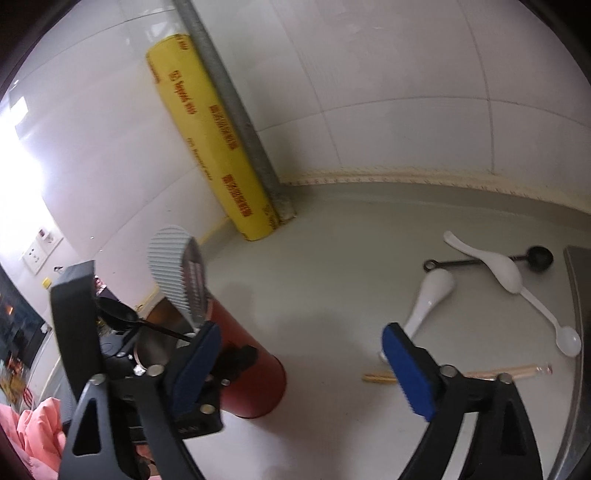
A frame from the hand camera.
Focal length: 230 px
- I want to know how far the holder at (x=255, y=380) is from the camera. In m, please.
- Maybe 0.181m.
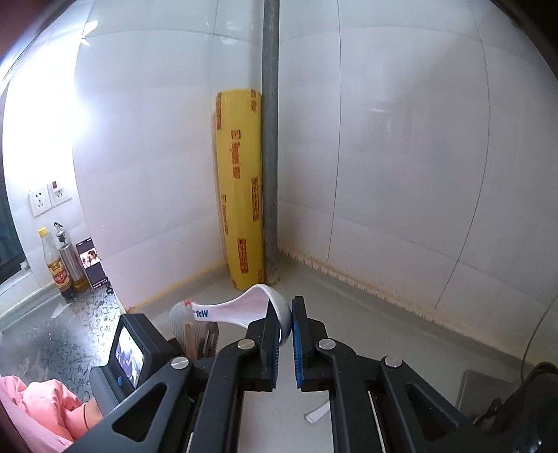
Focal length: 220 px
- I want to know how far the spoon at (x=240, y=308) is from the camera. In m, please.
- Maybe 0.153m.
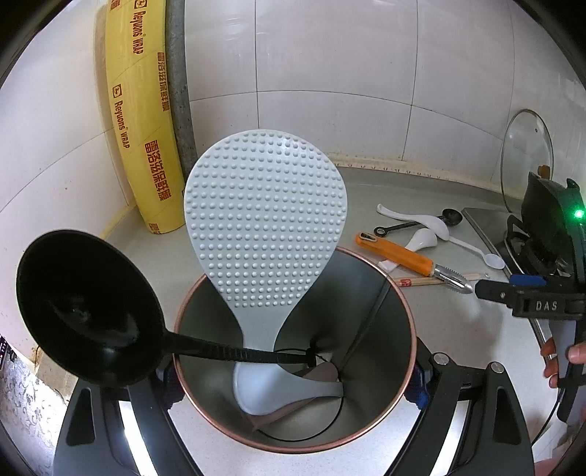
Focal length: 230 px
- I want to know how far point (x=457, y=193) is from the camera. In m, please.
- Maybe 0.517m.
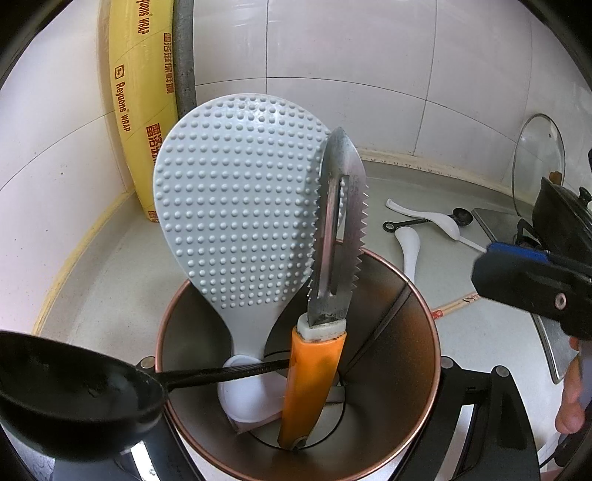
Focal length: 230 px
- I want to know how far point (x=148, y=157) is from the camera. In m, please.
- Maybe 0.295m.
